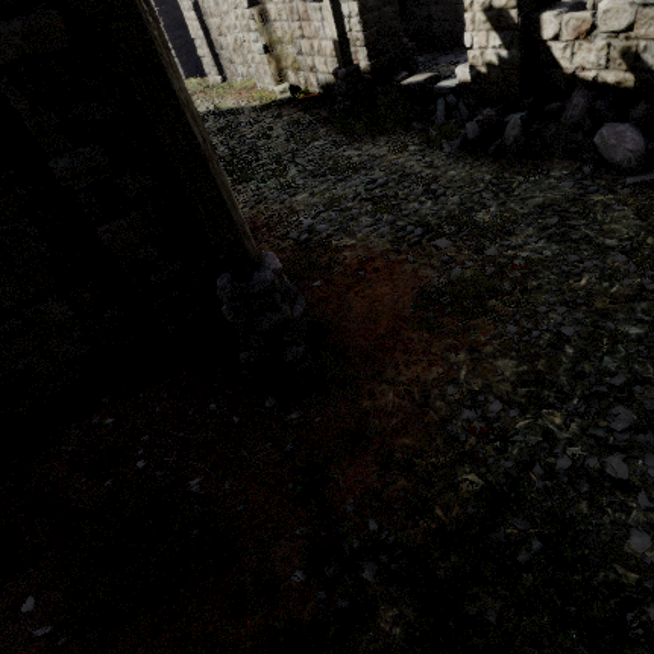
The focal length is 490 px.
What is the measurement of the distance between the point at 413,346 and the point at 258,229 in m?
4.31

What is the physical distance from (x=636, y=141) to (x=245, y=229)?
637 centimetres

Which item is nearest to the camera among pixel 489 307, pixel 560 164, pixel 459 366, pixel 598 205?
pixel 459 366

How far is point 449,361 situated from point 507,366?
58 cm

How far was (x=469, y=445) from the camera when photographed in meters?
4.13

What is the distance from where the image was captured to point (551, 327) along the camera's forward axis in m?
4.91

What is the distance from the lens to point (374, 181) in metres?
8.91

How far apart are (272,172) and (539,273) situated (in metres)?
6.47

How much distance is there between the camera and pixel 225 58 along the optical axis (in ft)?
63.2

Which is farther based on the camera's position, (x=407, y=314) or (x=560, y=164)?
(x=560, y=164)

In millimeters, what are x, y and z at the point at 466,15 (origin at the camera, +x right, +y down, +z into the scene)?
(2769, -6110, 9098)

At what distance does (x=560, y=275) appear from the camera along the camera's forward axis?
556 centimetres

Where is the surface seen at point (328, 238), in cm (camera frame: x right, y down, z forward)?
(6, -140, 766)

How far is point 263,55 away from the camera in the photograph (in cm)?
1610

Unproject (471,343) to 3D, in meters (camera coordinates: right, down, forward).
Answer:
(1.56, 0.17, 5.06)

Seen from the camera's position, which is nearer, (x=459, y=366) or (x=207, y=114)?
(x=459, y=366)

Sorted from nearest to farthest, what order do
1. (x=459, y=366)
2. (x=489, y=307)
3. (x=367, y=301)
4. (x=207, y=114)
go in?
(x=459, y=366), (x=489, y=307), (x=367, y=301), (x=207, y=114)

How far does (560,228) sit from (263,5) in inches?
526

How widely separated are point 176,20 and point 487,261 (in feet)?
71.7

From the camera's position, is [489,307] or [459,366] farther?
[489,307]

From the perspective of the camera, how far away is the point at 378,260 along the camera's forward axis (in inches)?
268

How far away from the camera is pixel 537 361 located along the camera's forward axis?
4623mm

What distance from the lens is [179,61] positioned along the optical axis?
73.4 feet
